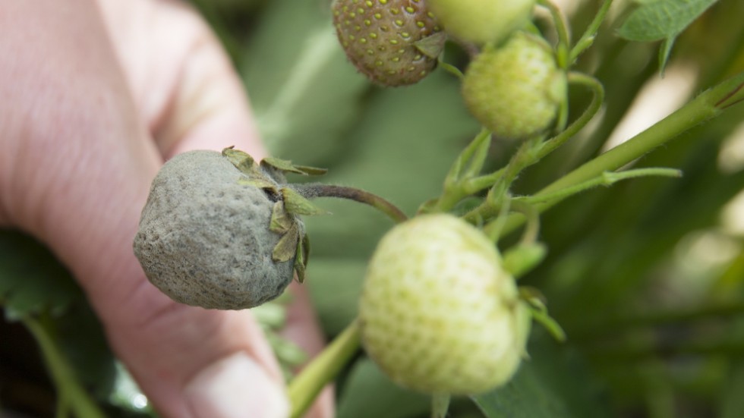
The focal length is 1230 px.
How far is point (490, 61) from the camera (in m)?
0.17
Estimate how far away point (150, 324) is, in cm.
24.3
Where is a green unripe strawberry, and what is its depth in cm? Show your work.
Location: (442, 308)
Opposite edges: (398, 224), (483, 390)
Size in the image = √((483 − 398)² + (390 − 224)²) = 186 px
True size ≈ 2.4 cm
Depth = focal length × true size / size in the image = 1230 × 2.4 / 186 = 15.9 cm
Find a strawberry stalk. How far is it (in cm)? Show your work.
Location: (351, 195)
Opposite edges: (293, 184), (407, 216)
Size in the image = √((407 − 293)² + (216 − 184)²) = 118 px
True size ≈ 1.8 cm
Depth = focal length × true size / size in the image = 1230 × 1.8 / 118 = 18.8 cm
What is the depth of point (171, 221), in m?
0.18
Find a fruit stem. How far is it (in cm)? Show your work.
Location: (595, 183)
Opposite edges: (516, 201), (679, 171)
Size in the image = √((679 − 516)² + (201 − 171)²) = 166 px
True size ≈ 2.4 cm
Depth = focal length × true size / size in the image = 1230 × 2.4 / 166 = 17.8 cm
